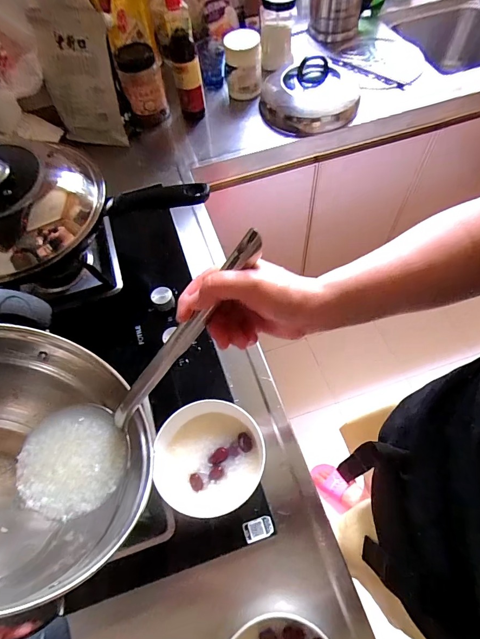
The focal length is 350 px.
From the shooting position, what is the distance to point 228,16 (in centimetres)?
101.3

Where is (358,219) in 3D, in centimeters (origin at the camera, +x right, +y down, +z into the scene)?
(41.7, -34.2, 123.9)

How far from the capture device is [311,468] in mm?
1164

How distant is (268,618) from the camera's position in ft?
1.181

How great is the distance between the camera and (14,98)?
0.786 m

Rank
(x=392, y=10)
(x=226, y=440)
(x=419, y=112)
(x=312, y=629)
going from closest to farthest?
(x=312, y=629), (x=226, y=440), (x=419, y=112), (x=392, y=10)

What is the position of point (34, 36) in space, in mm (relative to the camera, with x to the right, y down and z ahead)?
(-419, -575, 784)

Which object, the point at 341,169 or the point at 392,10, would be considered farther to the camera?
the point at 392,10

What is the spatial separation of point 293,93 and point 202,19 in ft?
1.301

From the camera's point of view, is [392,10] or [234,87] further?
[392,10]

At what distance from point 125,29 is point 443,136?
2.844ft

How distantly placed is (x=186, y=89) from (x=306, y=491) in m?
0.923

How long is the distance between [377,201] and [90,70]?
892 mm

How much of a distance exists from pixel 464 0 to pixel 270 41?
0.723 m

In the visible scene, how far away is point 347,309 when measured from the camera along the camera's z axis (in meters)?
0.310

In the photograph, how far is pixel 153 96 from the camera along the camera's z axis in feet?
2.945

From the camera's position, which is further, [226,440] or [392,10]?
[392,10]

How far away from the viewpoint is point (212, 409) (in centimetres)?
50.5

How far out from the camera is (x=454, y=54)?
48.29 inches

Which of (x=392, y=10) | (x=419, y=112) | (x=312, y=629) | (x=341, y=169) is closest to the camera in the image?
(x=312, y=629)

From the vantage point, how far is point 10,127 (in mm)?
803

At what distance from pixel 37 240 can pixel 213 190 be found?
49.9 centimetres

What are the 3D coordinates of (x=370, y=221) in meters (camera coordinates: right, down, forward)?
(0.469, -0.342, 1.266)
